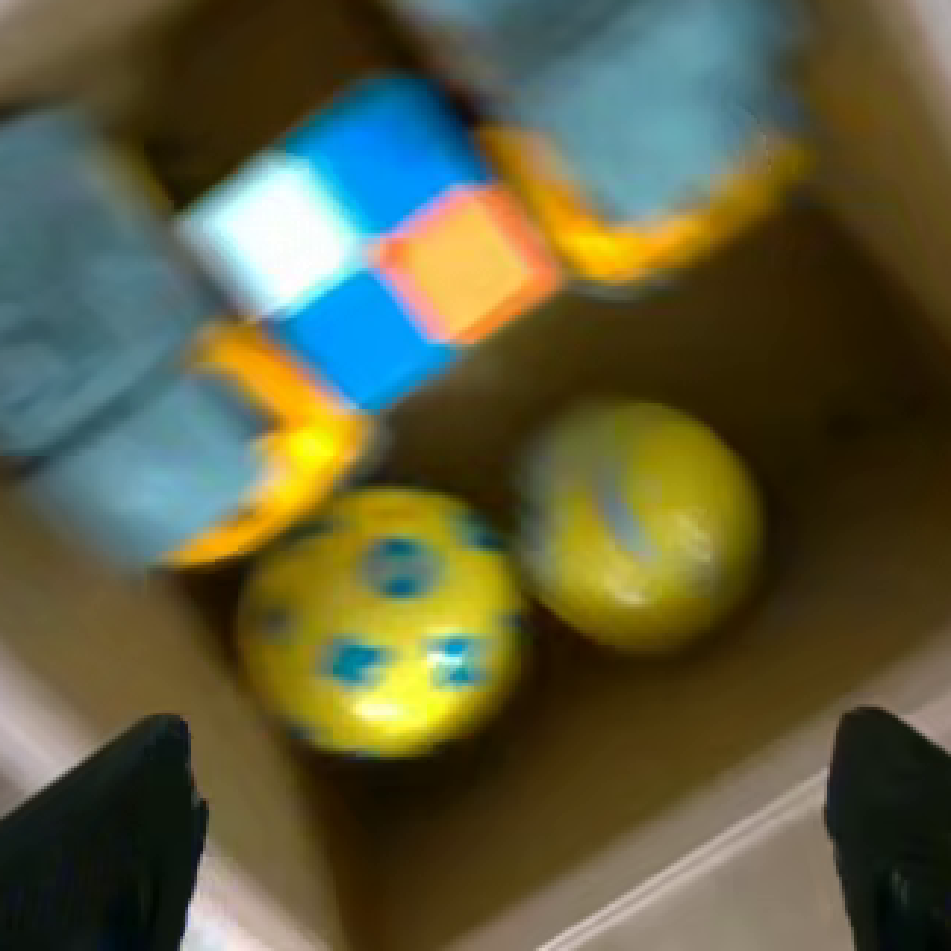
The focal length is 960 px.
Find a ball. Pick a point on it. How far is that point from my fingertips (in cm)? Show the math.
Where the fingertips would meet: pixel (514, 760), depth: about 9.5 cm
Ball: pixel (381, 602), depth: about 20.9 cm
Ahead = object depth - fingertip depth = 20.9 - 9.5 = 11.4 cm
Right of the fingertips: about -3.0 cm
Down from the fingertips: about 0.5 cm
Total distance = sqrt(ahead^2 + right^2 + down^2) = sqrt(11.4^2 + (-3.0)^2 + 0.5^2) = 11.8 cm
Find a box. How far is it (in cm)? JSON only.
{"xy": [884, 345], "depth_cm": 25.2}
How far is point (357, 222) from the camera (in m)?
0.18
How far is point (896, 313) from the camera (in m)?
0.24
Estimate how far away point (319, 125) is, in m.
0.18
